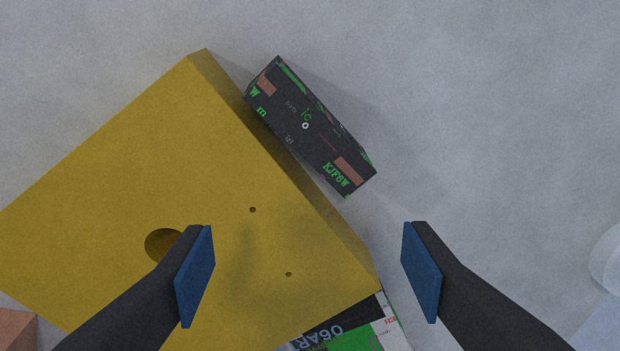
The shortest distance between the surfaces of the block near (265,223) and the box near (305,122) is 0.3 inches.
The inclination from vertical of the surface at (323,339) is 90 degrees.
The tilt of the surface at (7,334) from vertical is 0 degrees.
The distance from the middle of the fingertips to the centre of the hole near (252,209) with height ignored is 1.9 inches.
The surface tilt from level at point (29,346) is 90 degrees.
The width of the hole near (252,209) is 0.2 inches.
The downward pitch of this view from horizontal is 65 degrees.
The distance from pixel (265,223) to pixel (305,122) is 3.0 inches.
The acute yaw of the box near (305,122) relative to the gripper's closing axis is 48 degrees.
